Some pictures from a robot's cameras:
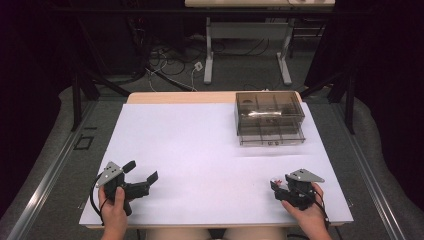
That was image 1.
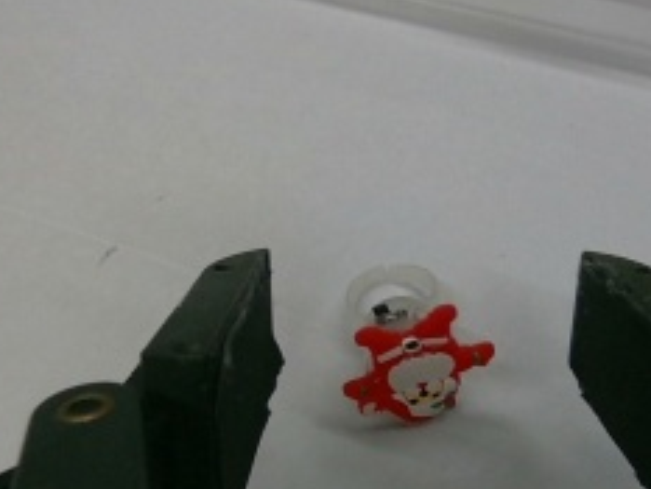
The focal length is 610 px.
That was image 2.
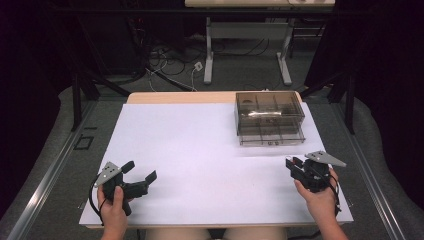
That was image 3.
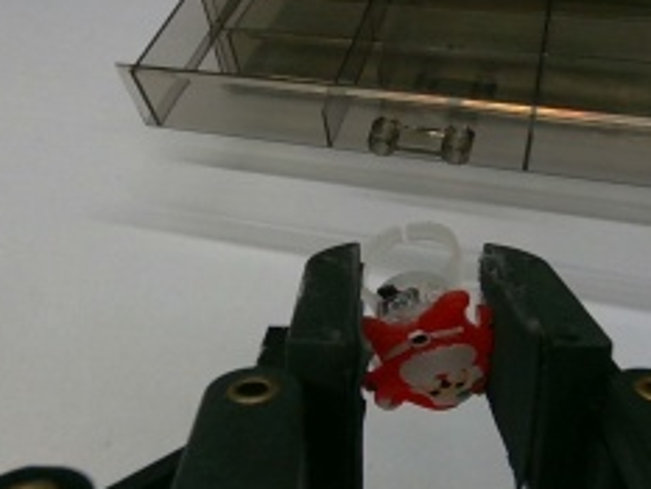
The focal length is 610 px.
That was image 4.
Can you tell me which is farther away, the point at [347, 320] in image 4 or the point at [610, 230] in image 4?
The point at [610, 230] in image 4 is further away.
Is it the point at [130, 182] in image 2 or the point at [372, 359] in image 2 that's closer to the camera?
That's the point at [372, 359] in image 2.
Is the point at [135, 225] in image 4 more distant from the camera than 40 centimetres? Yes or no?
No
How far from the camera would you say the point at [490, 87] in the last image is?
That's 25.5 centimetres.
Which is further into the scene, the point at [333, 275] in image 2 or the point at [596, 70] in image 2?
The point at [596, 70] in image 2 is farther.
